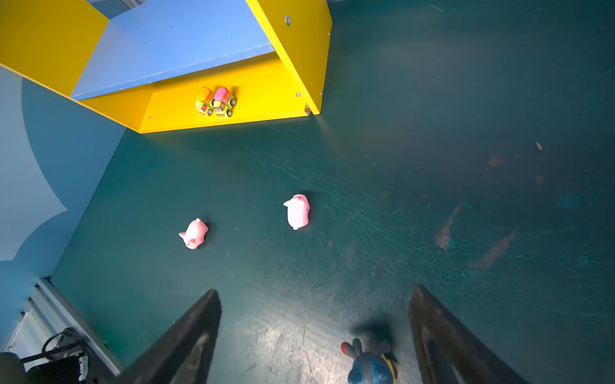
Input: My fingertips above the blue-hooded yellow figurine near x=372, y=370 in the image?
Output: yes
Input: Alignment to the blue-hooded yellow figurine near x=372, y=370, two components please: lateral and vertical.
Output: 5.8 centimetres to the right, 14.4 centimetres down
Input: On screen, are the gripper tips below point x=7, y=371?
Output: no
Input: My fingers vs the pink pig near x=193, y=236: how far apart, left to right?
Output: 19.4 centimetres to the left
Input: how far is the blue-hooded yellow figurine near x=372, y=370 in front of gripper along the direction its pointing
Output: 3.7 centimetres
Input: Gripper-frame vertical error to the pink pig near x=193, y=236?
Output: 16.2 centimetres down
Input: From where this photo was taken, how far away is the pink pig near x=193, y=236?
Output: 36.6 centimetres
